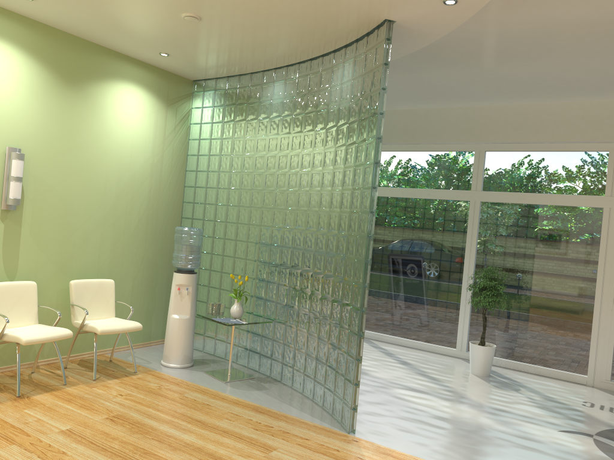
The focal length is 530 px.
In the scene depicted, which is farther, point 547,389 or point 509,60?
point 547,389

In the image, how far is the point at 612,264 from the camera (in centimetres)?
646

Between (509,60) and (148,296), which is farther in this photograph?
(148,296)

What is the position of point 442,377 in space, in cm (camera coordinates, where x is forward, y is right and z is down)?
(629, 160, 175)

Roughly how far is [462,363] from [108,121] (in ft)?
17.5

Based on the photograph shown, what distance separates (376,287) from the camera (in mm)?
8172

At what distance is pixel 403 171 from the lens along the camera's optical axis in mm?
8009

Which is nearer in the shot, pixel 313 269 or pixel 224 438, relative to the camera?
pixel 224 438

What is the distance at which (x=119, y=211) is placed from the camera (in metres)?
6.00

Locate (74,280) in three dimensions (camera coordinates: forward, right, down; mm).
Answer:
(5404, -2367, 515)

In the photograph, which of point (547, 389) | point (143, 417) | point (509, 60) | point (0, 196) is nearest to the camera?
point (143, 417)

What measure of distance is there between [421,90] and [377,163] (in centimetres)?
290

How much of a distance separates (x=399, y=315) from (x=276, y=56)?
4.30 meters

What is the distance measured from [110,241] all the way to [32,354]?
139cm

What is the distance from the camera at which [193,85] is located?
6.75 m

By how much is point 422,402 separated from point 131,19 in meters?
4.56

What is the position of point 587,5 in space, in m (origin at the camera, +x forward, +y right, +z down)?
(4.02, 2.12, -1.70)

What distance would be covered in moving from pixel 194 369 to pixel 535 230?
4636 millimetres

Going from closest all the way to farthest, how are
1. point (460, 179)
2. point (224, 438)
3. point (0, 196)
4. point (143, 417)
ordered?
point (224, 438)
point (143, 417)
point (0, 196)
point (460, 179)

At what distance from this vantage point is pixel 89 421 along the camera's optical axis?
13.3 ft

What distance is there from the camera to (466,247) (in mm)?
7430

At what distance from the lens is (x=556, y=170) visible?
6.87m

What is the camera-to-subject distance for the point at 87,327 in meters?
5.14
